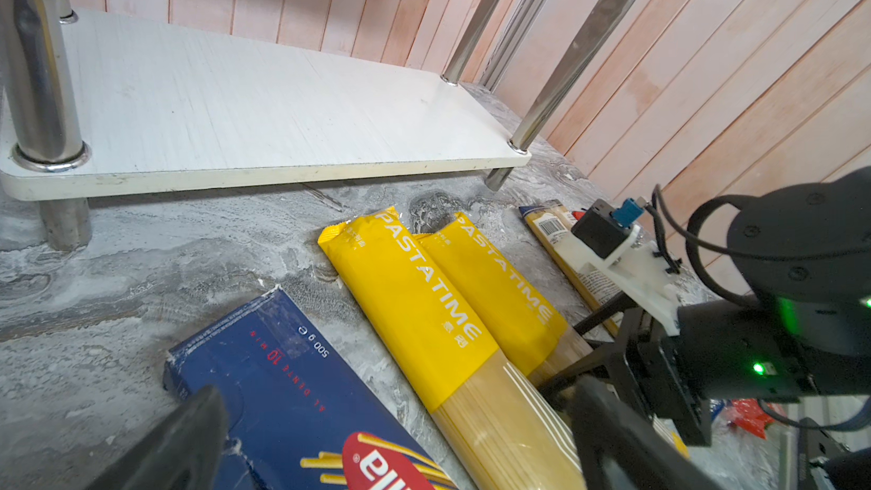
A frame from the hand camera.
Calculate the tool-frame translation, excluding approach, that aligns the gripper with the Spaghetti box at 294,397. 5.0 centimetres left / 7.8 centimetres down.
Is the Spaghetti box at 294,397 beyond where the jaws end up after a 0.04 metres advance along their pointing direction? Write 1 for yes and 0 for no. 1
